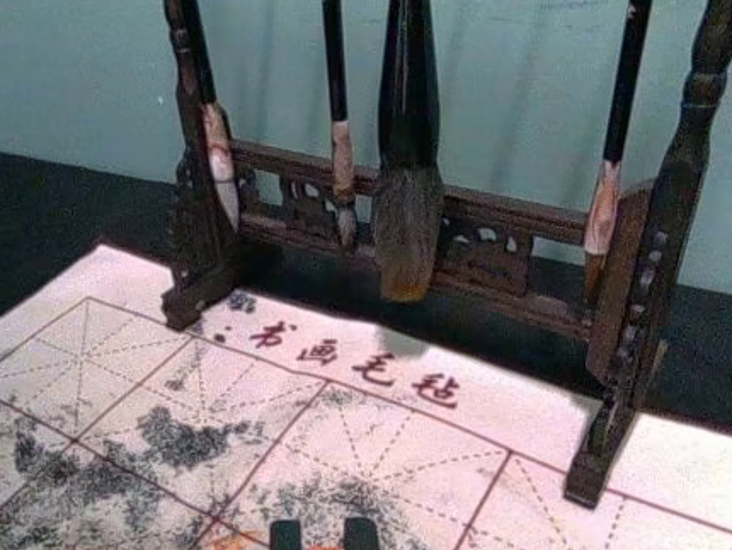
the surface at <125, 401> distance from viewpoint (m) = 0.358
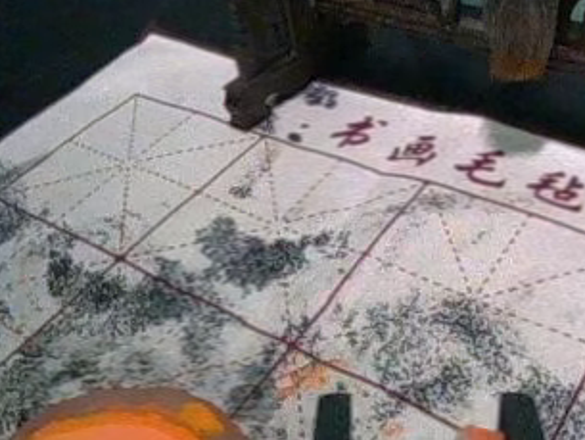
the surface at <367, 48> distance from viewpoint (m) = 0.432
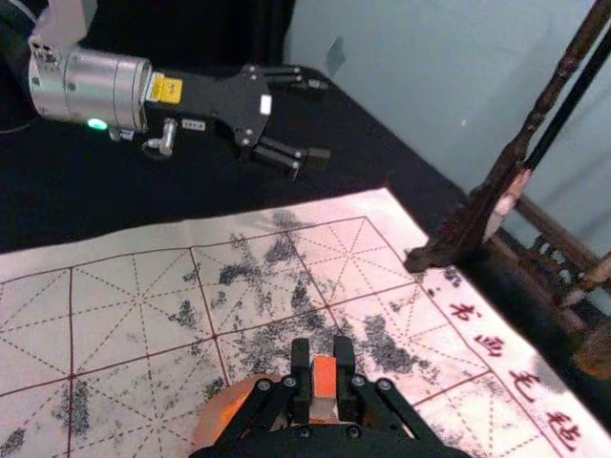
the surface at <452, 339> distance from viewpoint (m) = 0.318
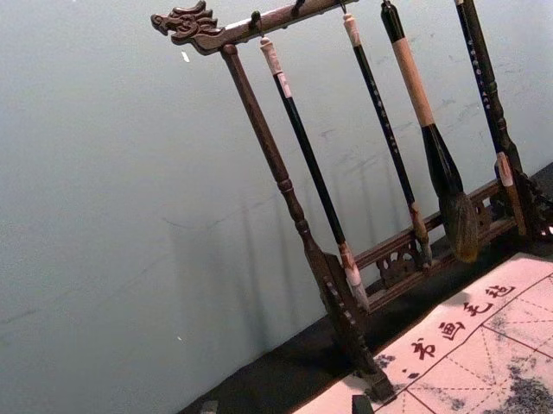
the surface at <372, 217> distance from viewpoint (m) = 0.435
